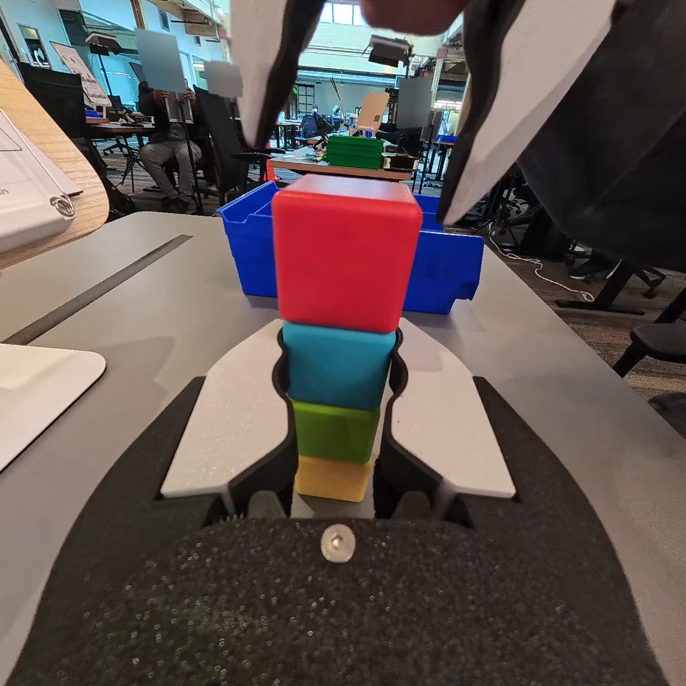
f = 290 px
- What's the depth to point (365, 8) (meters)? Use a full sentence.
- Point (365, 8) has a depth from the camera of 0.122 m.
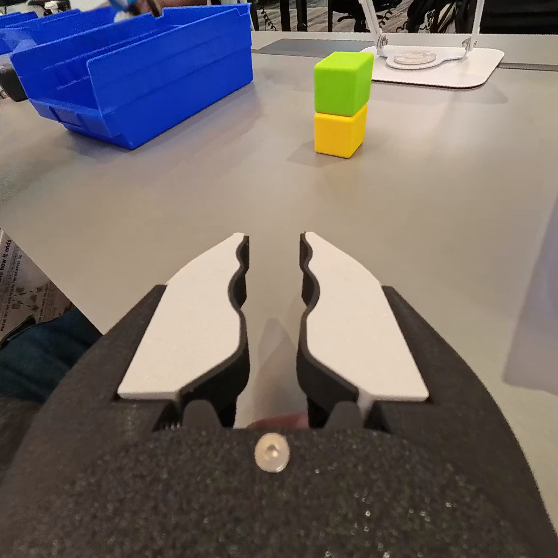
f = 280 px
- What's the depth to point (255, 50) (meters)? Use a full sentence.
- Point (255, 50) has a depth from the camera of 0.606 m.
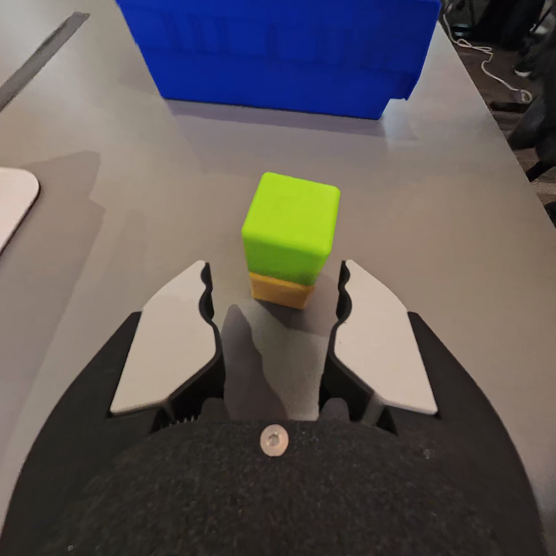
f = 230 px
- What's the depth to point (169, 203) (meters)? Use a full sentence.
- Point (169, 203) has a depth from the camera of 0.212 m.
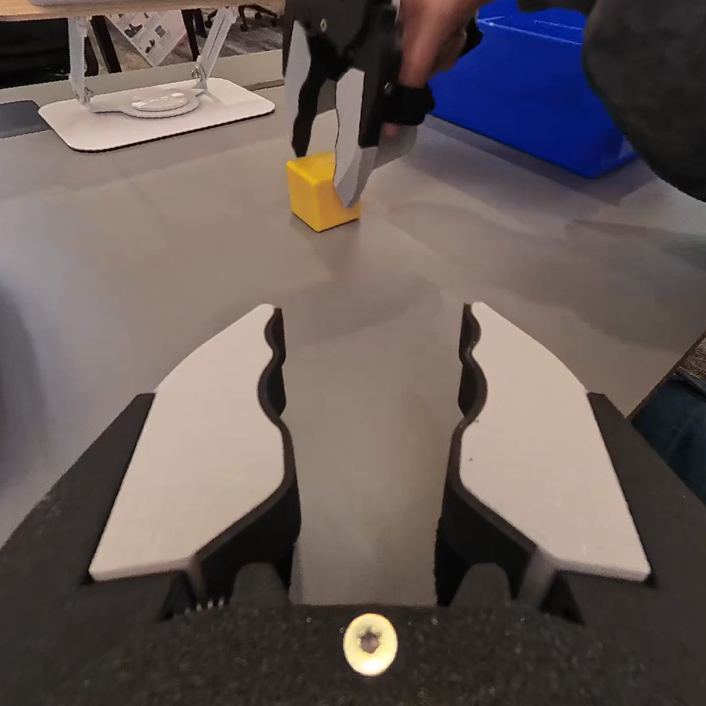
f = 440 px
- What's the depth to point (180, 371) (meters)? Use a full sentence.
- Point (180, 371) has a depth from the camera of 0.099 m.
